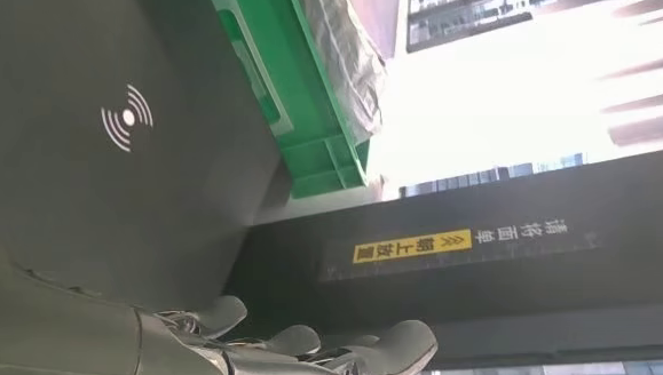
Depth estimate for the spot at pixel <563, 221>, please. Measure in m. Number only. 0.345
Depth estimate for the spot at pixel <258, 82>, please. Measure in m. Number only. 0.550
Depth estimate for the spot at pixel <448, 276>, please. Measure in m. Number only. 0.340
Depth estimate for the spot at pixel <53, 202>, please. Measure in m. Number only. 0.269
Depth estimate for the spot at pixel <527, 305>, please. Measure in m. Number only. 0.300
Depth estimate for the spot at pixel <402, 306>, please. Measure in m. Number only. 0.331
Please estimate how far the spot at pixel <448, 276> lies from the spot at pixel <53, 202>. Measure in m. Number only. 0.254
